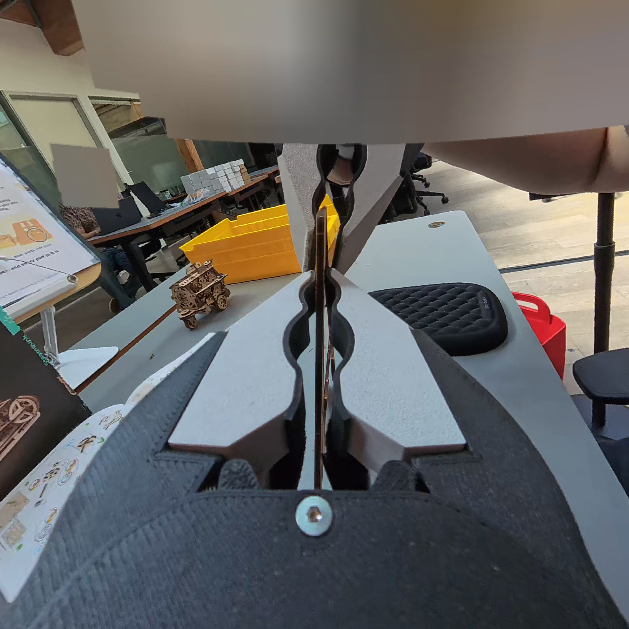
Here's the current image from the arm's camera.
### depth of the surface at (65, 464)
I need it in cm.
31.9

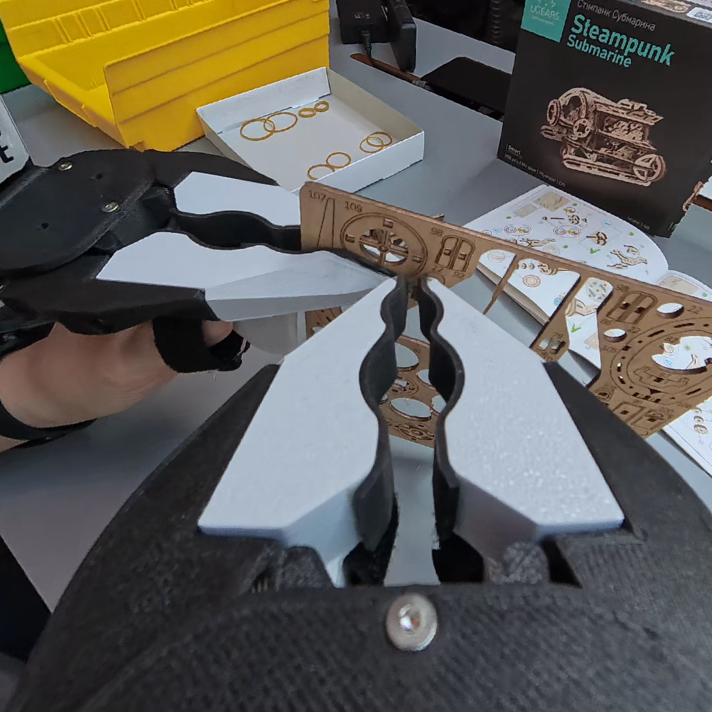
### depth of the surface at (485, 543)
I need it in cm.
7.2

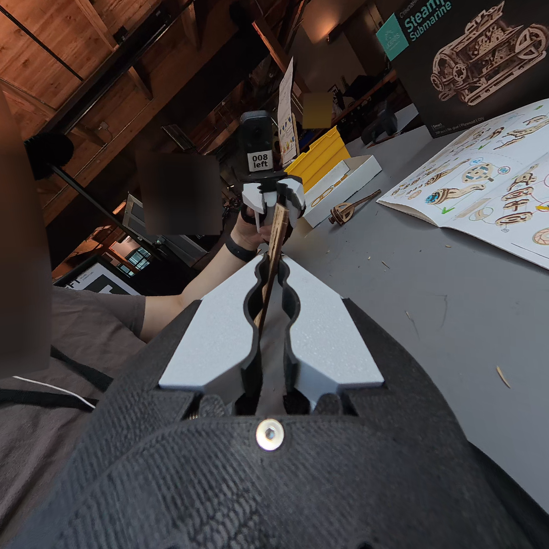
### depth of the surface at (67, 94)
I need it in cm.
325.1

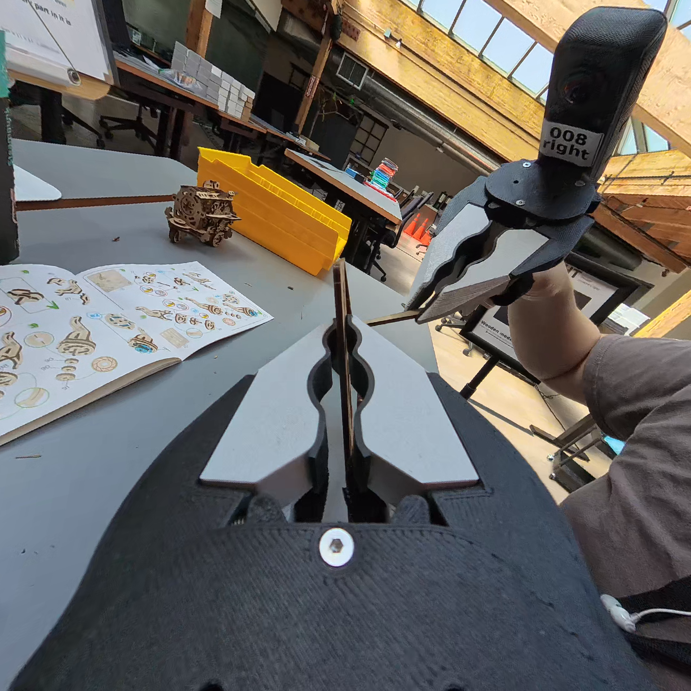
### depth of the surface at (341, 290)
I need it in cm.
11.6

